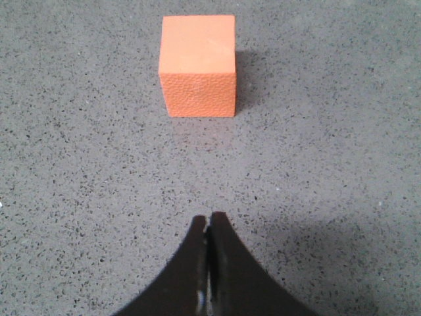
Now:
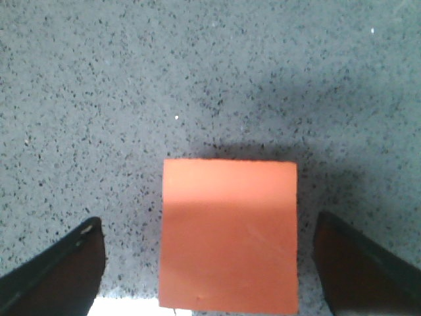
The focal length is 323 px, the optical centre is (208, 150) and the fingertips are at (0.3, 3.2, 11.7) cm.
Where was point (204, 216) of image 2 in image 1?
[184, 36]
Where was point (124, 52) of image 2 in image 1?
[141, 12]
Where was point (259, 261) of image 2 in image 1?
[214, 52]
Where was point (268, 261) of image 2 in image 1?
[218, 52]
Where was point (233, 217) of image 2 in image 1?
[199, 36]
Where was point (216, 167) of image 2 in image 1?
[191, 18]
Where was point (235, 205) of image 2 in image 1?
[201, 32]
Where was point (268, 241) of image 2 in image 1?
[219, 44]
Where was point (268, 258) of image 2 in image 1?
[218, 51]
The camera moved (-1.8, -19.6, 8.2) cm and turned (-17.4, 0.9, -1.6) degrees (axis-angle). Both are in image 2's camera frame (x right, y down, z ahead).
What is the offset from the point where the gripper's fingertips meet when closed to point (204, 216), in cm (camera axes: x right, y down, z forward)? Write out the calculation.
In image 1: (184, 36)
Lens distortion: small
With the camera's turn undone = (184, 36) rotated by (17.4, -0.9, 1.6) degrees = (179, -93)
Disparity in y = -93 - 216 = -309 px
Pixels from centre = -93 - 150 = -243 px
Depth = (focal length * move down - pixels from centre * move ahead) / disparity = (323 * (-19.6) - (-243) * 8.2) / (-309) = (-6330.8 - (-1992.6)) / (-309) = -4338.2 / (-309) = 14.0 cm
Right of the camera = (x - centre x) * depth / focal length = (204 - 208) * 14.0 / 323 = -0.2 cm
Down from the camera = (y - centre y) * depth / focal length = (216 - 150) * 14.0 / 323 = 2.9 cm
From the fingertips = (right, down, depth) - fingertips = (-0.2, 2.9, 14.0) - (0.3, 3.2, 11.7) = (-0.5, -0.3, 2.3) cm
Between the fingers? no
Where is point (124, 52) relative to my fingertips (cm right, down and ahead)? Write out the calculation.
In image 1: (141, 12)
Lens distortion: small
With the camera's turn undone = (141, 12) rotated by (17.4, -0.9, 1.6) degrees = (127, -130)
Disparity in y = -130 - 52 = -182 px
Pixels from centre = -130 - 150 = -280 px
Depth = (focal length * move down - pixels from centre * move ahead) / disparity = (323 * (-19.6) - (-280) * 8.2) / (-182) = (-6330.8 - (-2296)) / (-182) = -4034.8 / (-182) = 22.2 cm
Right of the camera = (x - centre x) * depth / focal length = (124 - 208) * 22.2 / 323 = -5.8 cm
Down from the camera = (y - centre y) * depth / focal length = (52 - 150) * 22.2 / 323 = -6.7 cm
From the fingertips = (right, down, depth) - fingertips = (-5.8, -6.7, 22.2) - (0.3, 3.2, 11.7) = (-6.1, -9.9, 10.5) cm
Between the fingers? no
